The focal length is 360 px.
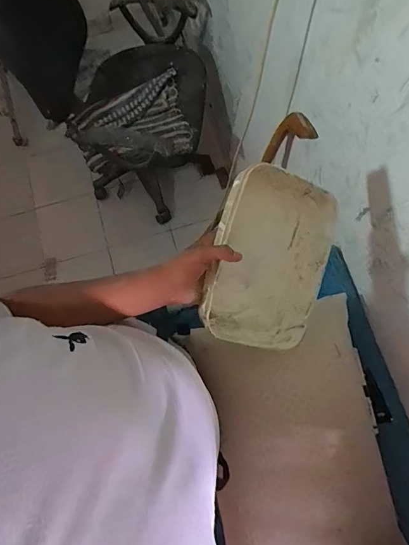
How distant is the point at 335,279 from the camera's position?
82.5 cm

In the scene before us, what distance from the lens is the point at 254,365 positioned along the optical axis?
0.664m

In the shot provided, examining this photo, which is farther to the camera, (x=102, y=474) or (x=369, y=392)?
(x=369, y=392)

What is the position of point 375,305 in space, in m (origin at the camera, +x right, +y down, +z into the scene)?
(0.356, 0.068, 0.759)

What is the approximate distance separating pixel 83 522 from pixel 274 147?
2.871 ft

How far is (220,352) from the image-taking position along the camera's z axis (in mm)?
682

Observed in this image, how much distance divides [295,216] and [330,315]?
25.3 centimetres

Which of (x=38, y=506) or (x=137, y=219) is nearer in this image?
(x=38, y=506)

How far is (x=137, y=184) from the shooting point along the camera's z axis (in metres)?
1.688

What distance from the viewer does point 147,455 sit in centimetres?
26.4

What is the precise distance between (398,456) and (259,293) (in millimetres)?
497

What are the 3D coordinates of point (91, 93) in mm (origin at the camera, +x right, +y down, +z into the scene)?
(-571, -905, 1751)

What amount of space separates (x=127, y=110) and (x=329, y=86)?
83.8cm

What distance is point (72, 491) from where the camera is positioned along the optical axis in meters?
0.204

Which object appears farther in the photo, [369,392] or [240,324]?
[369,392]

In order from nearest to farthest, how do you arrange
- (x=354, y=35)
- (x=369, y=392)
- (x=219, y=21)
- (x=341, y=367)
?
(x=354, y=35) < (x=341, y=367) < (x=369, y=392) < (x=219, y=21)

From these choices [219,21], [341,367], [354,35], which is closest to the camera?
[354,35]

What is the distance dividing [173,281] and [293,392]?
1.051 feet

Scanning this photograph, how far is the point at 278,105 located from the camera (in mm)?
1169

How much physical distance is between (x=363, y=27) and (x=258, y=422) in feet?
2.157

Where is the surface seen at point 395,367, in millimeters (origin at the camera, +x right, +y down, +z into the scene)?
(386, 191, 745)

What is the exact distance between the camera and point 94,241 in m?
1.839

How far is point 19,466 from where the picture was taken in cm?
19.1
